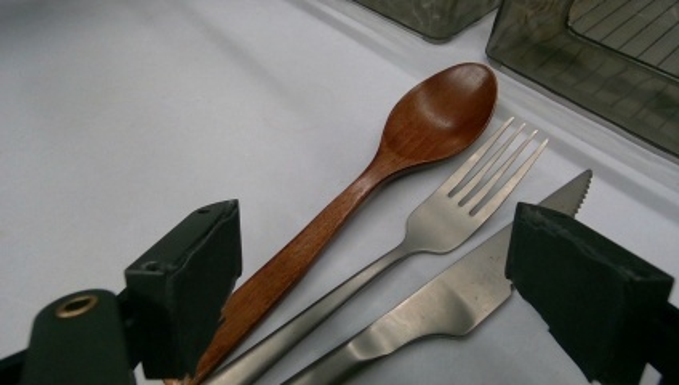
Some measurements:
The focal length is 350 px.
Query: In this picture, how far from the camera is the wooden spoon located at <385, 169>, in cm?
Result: Depth: 14.5 cm.
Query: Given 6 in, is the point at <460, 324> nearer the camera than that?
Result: Yes
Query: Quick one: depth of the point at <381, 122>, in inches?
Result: Its depth is about 6.9 in.
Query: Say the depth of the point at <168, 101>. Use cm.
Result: Its depth is about 20.0 cm.
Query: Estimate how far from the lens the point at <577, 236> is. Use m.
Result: Estimated at 0.068 m.
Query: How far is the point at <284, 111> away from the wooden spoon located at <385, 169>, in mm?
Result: roughly 72 mm
